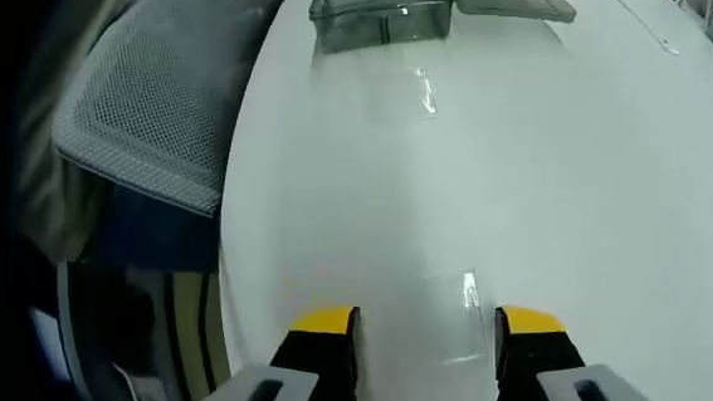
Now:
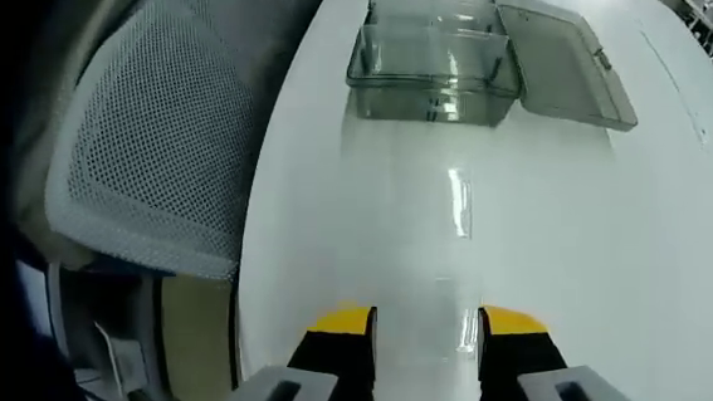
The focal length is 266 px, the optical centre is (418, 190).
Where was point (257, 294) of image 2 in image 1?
[240, 217]
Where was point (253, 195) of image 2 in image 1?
[237, 133]
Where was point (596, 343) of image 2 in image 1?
[608, 214]
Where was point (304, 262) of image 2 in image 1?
[284, 171]
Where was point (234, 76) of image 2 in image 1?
[217, 53]
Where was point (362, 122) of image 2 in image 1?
[328, 56]
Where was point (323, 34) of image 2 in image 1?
[290, 13]
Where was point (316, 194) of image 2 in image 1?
[293, 115]
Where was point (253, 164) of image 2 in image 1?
[238, 119]
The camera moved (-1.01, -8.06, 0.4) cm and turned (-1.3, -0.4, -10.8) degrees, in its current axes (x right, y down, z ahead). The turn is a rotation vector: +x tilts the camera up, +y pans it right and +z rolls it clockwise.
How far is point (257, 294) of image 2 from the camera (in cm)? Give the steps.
Same point in image 1: (240, 217)
Lens distortion: too large to triangulate
Depth ≈ 14.9 cm
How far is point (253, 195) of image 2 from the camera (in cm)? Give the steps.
Same point in image 1: (237, 133)
Lens distortion: too large to triangulate
Depth ≈ 17.2 cm
